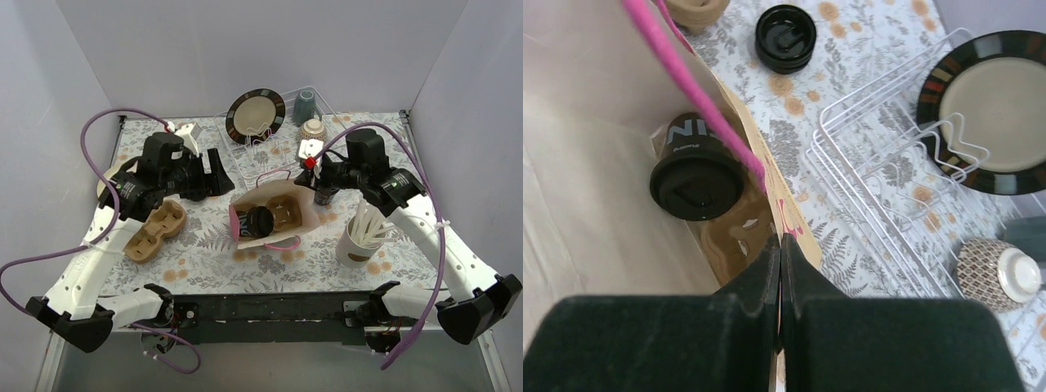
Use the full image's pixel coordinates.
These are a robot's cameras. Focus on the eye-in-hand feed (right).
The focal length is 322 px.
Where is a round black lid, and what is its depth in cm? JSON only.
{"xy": [784, 37], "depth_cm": 47.6}
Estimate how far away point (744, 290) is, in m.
0.082
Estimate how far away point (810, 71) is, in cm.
51.3
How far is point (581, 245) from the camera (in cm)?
24.0
